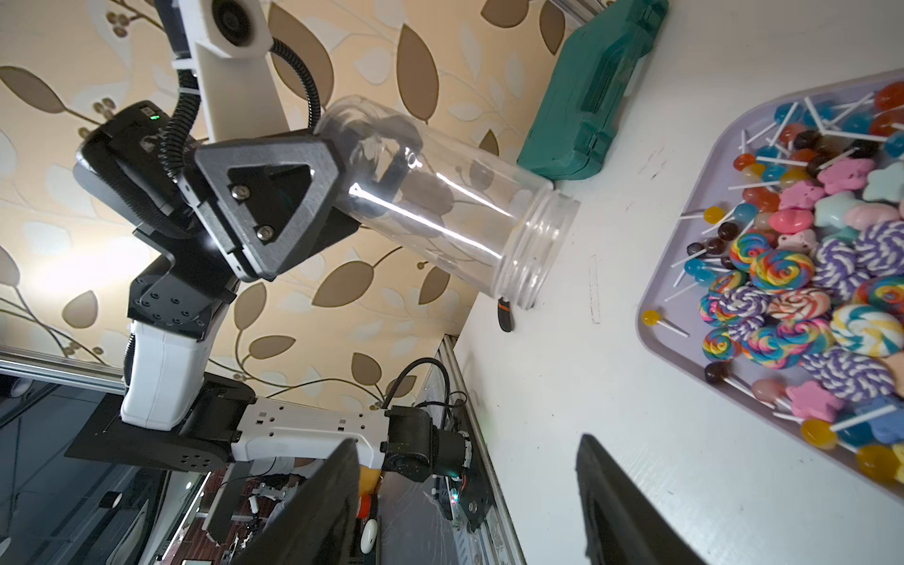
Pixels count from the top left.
[request] How far ahead of your fingertips is the candies at [806, 274], counting only the way the gripper faces?
[reply] 123 mm.
[request] how much to nudge the hand left or right for the candies at [806, 274]
[reply] 222 mm right.
